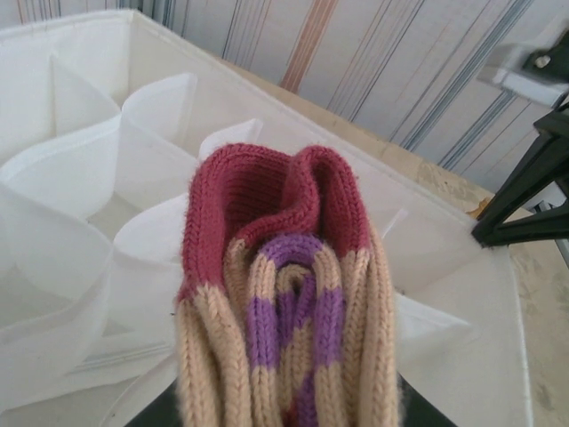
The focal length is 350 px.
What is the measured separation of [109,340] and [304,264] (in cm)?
18.1

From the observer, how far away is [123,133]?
0.23 metres

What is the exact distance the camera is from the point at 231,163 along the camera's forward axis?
82 millimetres

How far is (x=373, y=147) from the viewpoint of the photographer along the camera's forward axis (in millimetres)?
489

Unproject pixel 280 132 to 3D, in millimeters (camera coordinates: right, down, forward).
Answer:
(0, -60, 261)

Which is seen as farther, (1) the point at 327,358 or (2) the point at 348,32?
(2) the point at 348,32

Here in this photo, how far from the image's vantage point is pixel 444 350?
22.3 cm

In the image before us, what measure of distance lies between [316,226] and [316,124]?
0.605 feet

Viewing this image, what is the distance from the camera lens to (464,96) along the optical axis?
1.681ft

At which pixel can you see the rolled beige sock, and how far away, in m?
(284, 294), 0.070 m

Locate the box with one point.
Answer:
[80,169]

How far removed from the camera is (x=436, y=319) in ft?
0.70

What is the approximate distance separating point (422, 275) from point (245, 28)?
44.8 cm

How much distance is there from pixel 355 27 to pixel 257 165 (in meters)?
0.49

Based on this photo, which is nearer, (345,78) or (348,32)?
(348,32)

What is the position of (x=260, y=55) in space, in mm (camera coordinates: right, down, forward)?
(-32, -246, 547)

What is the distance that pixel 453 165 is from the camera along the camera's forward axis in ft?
1.90

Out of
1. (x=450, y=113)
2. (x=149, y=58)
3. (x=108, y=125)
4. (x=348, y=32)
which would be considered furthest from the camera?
(x=450, y=113)

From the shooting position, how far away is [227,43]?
1.797 feet
